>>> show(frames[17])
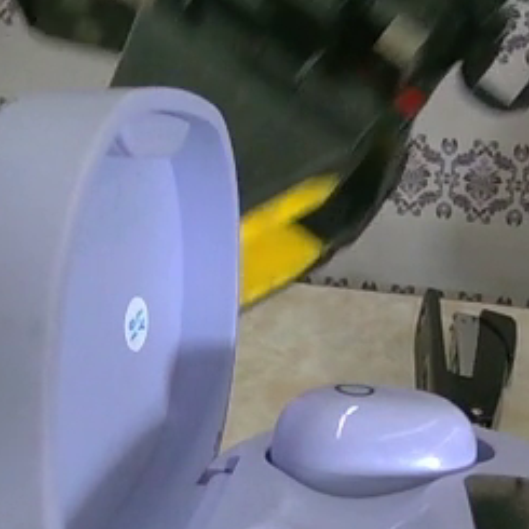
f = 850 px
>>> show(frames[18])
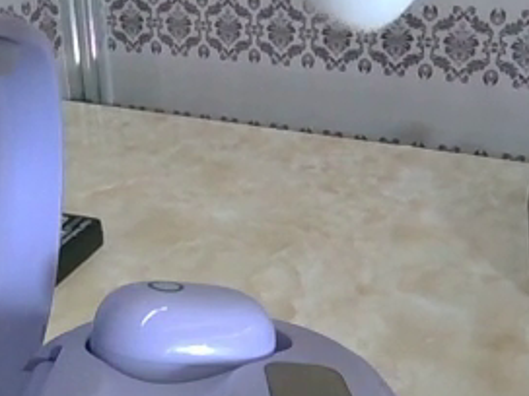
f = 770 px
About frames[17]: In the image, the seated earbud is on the right.
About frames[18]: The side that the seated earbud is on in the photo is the left.
